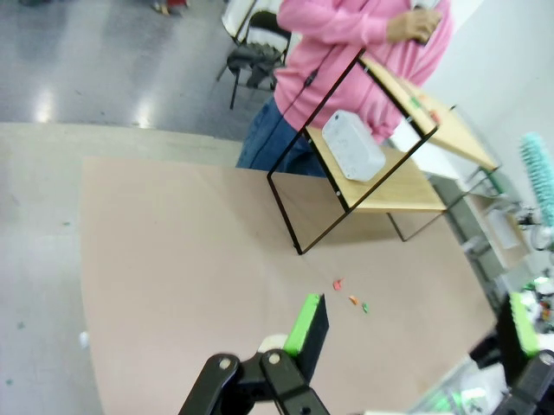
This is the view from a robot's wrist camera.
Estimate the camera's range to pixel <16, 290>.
891 mm

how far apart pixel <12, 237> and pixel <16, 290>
246 mm

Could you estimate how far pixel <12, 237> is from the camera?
977 mm

